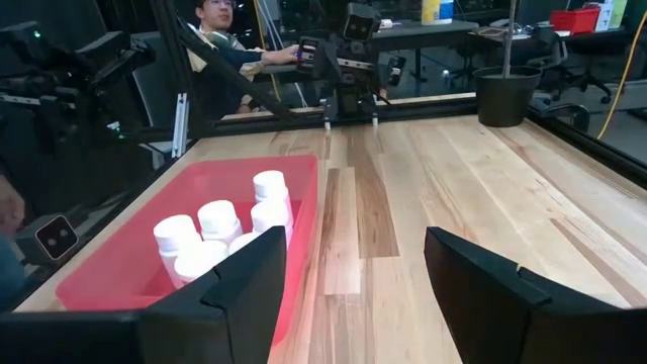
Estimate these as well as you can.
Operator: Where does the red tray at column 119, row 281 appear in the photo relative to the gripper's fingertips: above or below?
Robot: Below.
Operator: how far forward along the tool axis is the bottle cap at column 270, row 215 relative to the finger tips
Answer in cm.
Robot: 18.8 cm.
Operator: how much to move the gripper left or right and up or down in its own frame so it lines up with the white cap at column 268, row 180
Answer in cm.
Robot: 7.7 cm to the left, 6.8 cm down.
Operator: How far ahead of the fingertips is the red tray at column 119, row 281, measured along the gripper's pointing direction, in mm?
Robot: 166 mm.
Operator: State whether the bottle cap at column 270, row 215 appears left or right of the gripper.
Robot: Left.
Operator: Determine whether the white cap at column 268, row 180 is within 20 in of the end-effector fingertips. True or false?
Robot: True.
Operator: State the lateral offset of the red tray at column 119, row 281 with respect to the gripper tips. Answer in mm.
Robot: 215 mm to the left.
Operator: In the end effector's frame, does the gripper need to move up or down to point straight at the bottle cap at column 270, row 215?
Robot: Down.
